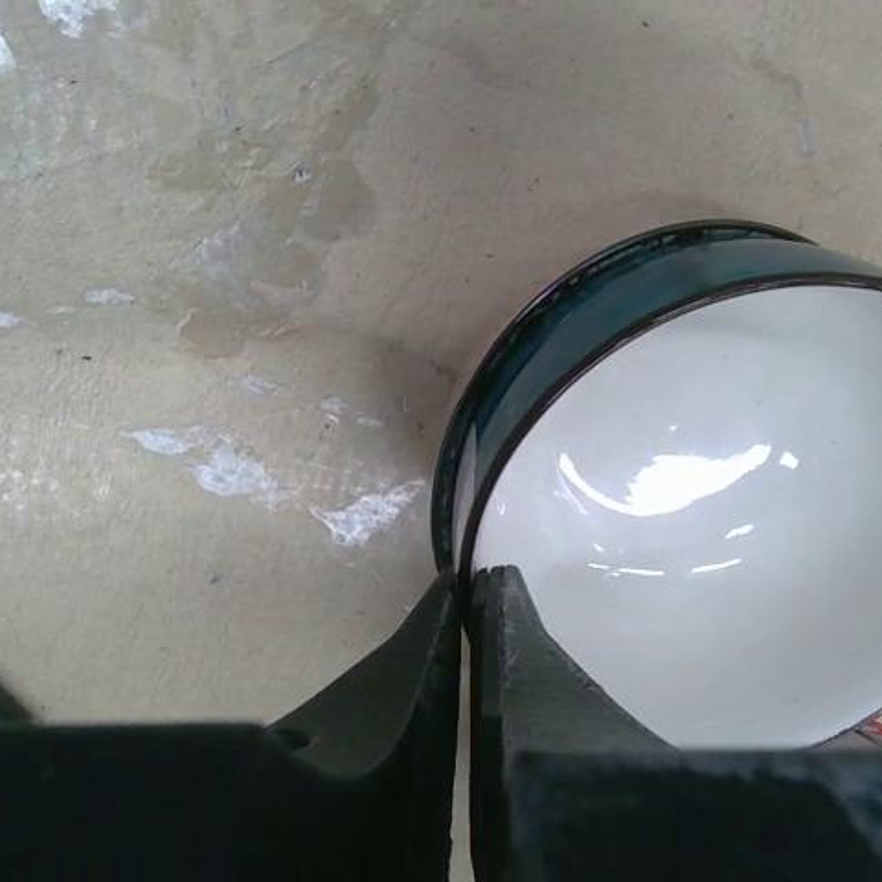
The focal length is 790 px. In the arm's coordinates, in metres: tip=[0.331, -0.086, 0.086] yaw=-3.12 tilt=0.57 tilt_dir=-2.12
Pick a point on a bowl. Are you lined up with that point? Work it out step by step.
Bowl: at (743, 460)
Going straight down, the gripper lands at: (404, 450)
Error right in the picture ≈ 0.067 m
Error up in the picture ≈ 0.010 m
Picture right, in the arm's axes = (cos(yaw), sin(yaw)) = (cos(-3.12), sin(-3.12)) = (-1.000, -0.022)
Picture up, in the arm's axes = (-sin(yaw), cos(yaw)) = (0.022, -1.000)
Move = error right * picture right + error up * picture up = 0.067 * (-1.000, -0.022) + 0.010 * (0.022, -1.000) = (-0.067, -0.011) m
Target = tip + move = (0.331, -0.086) + (-0.067, -0.011) = (0.264, -0.097) m
Distance to move = sqrt((-0.067)^2 + (-0.011)^2) = 0.068 m
Lined up (within 0.02 m)? 0.068 >= 0.02, so no
